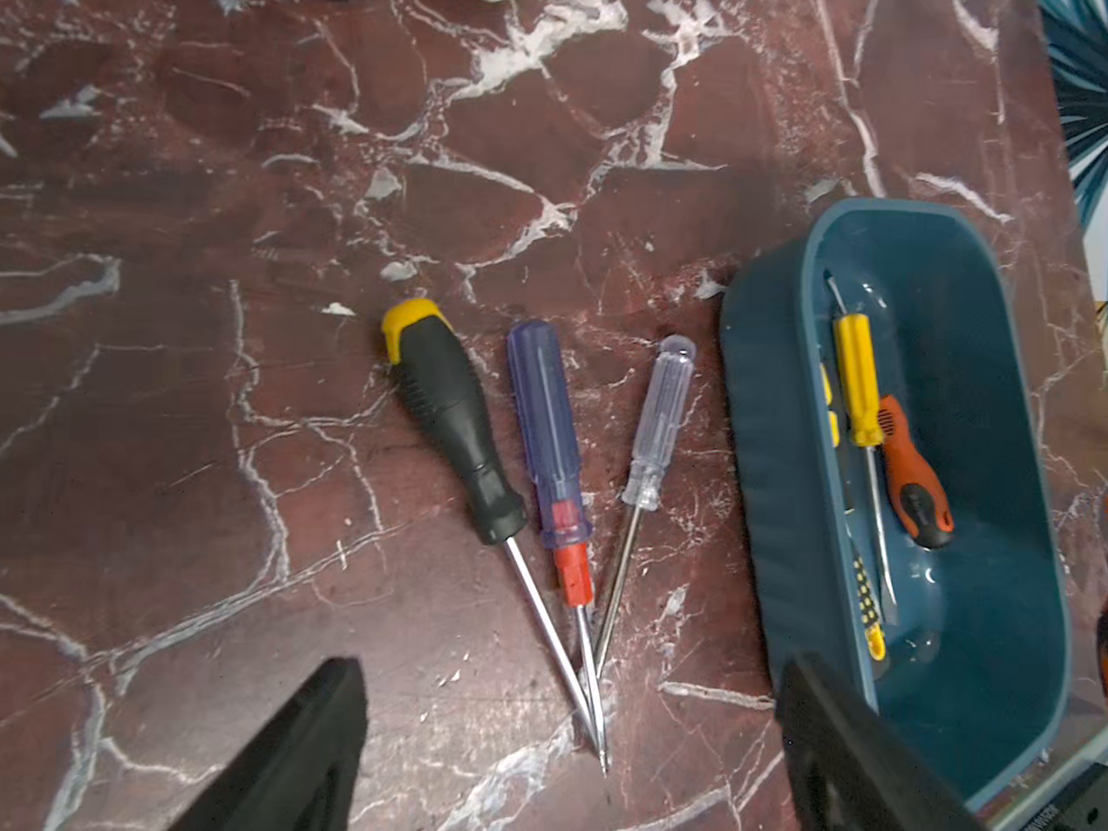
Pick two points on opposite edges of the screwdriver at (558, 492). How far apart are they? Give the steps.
Real size ≈ 17.0 cm
Opposite edges: (528, 321), (607, 768)
Apparent size = √((607 - 528)² + (768 - 321)²) = 454 px
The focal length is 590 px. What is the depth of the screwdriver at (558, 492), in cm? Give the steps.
Depth = focal length × real size / apparent size = 590 × 17.0 / 454 = 22.1 cm
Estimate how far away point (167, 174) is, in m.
0.189
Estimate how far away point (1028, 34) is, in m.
0.531
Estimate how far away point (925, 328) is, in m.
0.341
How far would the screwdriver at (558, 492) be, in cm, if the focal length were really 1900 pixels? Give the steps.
Depth = focal length × real size / apparent size = 1900 × 17.0 / 454 = 71.1 cm
